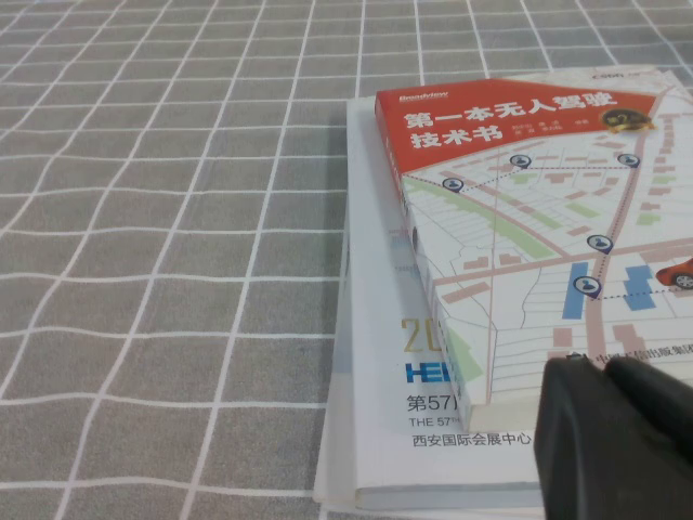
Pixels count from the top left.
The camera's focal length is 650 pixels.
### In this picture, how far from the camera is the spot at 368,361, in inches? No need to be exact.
11 inches

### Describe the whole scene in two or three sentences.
A small stack of books lies on a grey surface patterned with a grid of white lines. The top book has a red band with Chinese writing and a map illustration, and it rests on a larger, mostly white book. Dark gripper fingers reach in from the lower right.

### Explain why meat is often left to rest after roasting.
Resting lets the juices settle back through the meat, so less runs out when it is carved.

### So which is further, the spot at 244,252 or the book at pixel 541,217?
The spot at 244,252

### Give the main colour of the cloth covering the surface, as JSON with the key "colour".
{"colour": "grey"}

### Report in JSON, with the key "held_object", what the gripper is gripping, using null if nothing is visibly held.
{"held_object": null}

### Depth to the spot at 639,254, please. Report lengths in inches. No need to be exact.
11 inches

